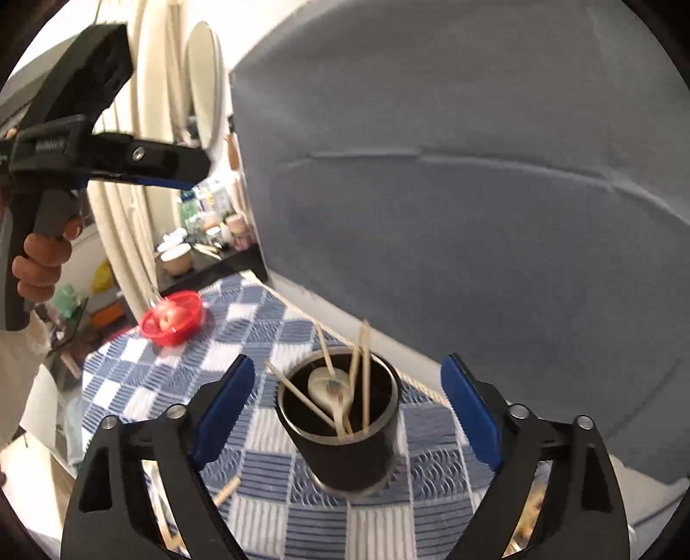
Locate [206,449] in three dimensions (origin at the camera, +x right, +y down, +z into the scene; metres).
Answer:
(-0.043, 0.051, 0.063)

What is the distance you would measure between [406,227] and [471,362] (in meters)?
0.21

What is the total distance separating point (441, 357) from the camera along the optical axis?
0.38 meters

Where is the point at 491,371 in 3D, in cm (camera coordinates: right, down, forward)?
(20.0, 11.7, 30.8)

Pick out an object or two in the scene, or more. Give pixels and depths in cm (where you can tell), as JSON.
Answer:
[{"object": "red bowl", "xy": [188, 328], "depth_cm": 51.0}, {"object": "white spoon", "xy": [328, 388], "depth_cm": 23.0}, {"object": "grey cushion", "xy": [475, 194], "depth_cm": 23.5}, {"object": "black cup", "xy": [345, 435]}]

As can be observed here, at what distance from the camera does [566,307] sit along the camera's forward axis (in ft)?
0.64

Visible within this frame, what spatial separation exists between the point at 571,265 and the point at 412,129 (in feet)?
0.72

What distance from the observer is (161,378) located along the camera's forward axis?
42.4 centimetres

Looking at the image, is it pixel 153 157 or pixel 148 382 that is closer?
pixel 153 157

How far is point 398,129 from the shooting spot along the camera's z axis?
266 mm

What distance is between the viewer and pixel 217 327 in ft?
1.82

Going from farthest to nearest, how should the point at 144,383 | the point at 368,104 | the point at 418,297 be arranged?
the point at 144,383, the point at 418,297, the point at 368,104

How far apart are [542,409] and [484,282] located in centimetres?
20.2

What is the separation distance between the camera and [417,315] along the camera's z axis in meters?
0.38

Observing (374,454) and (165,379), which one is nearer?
(374,454)

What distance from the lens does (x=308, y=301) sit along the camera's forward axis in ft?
2.11

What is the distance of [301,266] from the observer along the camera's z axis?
2.019ft

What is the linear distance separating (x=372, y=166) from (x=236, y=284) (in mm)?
533
